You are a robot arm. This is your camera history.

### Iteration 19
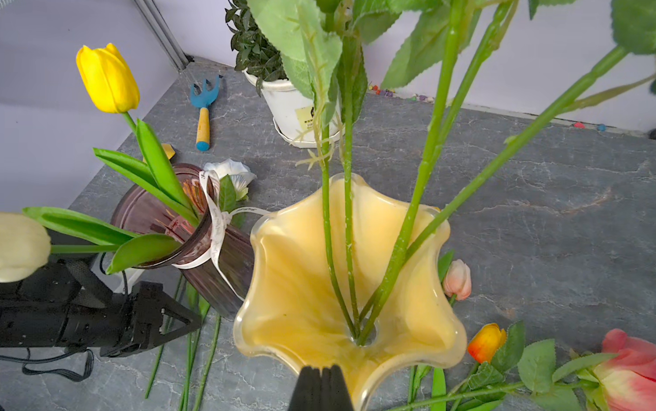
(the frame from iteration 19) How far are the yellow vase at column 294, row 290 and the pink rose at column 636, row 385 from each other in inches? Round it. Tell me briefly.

Around 13 inches, point to point.

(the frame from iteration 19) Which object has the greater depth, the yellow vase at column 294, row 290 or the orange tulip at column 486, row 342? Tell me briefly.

Probably the orange tulip.


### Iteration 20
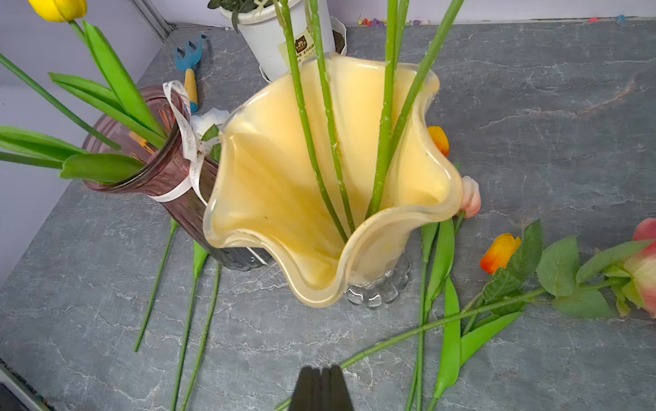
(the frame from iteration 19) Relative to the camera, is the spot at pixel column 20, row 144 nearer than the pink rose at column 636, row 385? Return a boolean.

false

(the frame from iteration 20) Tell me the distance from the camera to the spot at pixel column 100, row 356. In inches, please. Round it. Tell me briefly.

Maybe 16 inches.


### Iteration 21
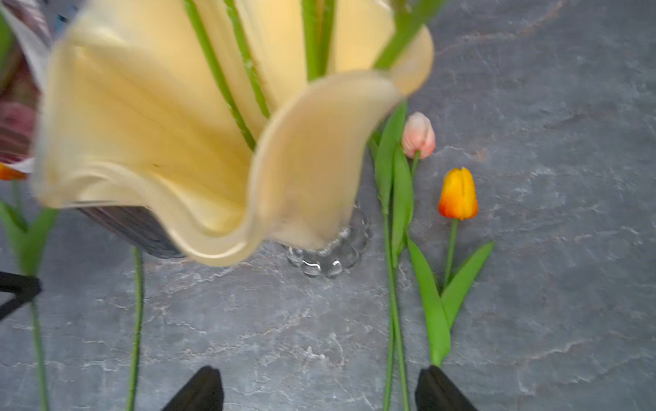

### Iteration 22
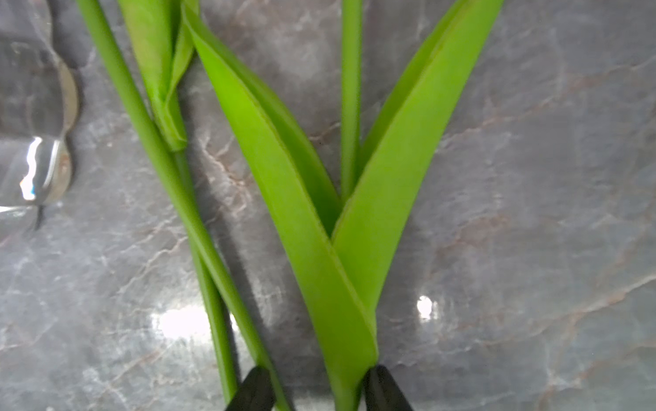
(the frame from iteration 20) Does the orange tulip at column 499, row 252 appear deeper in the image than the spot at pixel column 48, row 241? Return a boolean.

false

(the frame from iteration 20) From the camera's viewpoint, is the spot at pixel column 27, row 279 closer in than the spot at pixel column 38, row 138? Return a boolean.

false

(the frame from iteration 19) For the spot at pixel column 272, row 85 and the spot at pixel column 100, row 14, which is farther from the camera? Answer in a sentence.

The spot at pixel column 100, row 14 is further.

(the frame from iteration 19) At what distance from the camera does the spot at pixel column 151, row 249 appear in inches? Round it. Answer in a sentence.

The spot at pixel column 151, row 249 sits about 9 inches away.

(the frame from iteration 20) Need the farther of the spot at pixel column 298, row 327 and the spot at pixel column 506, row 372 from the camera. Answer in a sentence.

I think the spot at pixel column 298, row 327.

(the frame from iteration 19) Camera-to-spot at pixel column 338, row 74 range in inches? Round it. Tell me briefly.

7 inches.

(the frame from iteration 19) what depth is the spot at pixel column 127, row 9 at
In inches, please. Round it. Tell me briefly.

26 inches.

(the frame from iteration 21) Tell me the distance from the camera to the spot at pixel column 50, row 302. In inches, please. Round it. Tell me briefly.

Somewhere near 13 inches.

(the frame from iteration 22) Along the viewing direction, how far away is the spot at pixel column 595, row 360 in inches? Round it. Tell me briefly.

Maybe 4 inches.

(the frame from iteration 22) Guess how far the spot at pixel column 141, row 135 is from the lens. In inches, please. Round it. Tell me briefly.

3 inches from the camera.

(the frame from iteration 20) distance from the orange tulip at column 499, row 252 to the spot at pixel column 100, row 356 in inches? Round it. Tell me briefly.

Around 21 inches.

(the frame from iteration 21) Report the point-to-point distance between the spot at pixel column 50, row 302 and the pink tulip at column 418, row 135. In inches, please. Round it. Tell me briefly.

Around 18 inches, point to point.

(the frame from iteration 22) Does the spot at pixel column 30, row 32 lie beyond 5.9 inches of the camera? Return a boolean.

false

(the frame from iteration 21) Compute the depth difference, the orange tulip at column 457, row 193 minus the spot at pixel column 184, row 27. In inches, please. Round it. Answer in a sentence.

That's about 5 inches.

